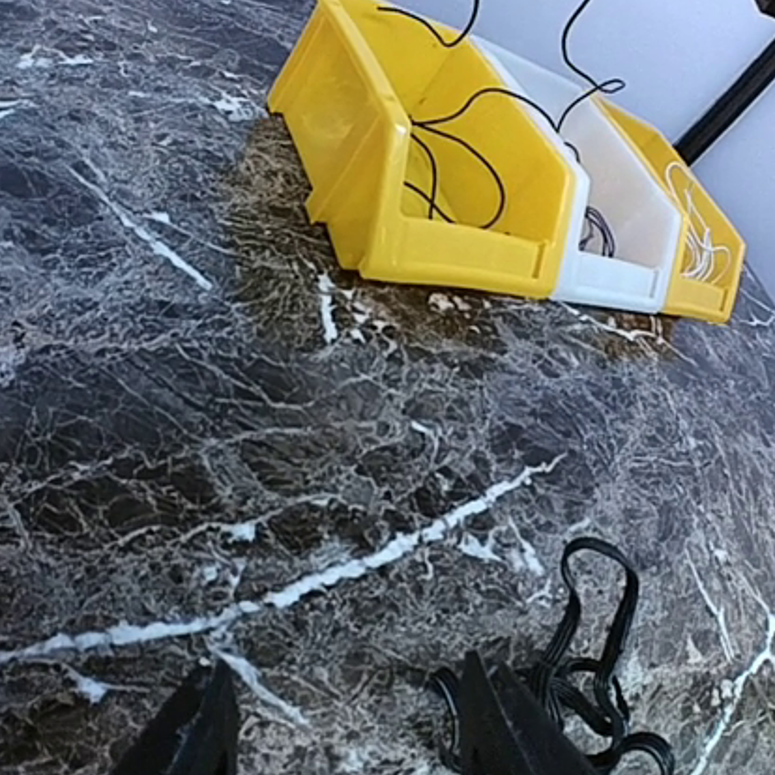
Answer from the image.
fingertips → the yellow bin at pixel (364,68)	25.0 cm
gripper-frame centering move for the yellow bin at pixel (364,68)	0.9 cm right, 9.3 cm up
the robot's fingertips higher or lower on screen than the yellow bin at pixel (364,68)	lower
